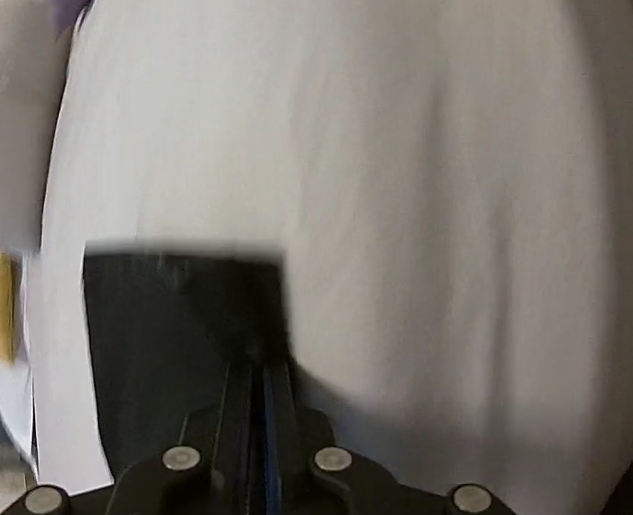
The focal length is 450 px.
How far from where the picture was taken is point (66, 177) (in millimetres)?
593

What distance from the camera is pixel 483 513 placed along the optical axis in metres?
0.068

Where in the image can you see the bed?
(368, 71)

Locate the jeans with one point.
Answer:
[183, 322]

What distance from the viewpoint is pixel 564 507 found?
3.12 inches

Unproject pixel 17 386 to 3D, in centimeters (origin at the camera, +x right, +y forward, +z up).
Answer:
(-100.1, 124.0, -44.6)

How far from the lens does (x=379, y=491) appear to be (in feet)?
0.244

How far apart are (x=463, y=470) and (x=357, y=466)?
0.118ft

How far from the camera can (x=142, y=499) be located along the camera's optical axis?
0.066 metres

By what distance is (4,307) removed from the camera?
1184 mm

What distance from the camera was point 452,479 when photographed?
4.01 inches

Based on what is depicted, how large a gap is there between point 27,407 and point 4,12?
1.216m

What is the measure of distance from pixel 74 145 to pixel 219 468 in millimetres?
602

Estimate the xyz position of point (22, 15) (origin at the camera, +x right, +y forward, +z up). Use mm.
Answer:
(-605, 703, 518)

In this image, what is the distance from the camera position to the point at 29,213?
78.0 cm
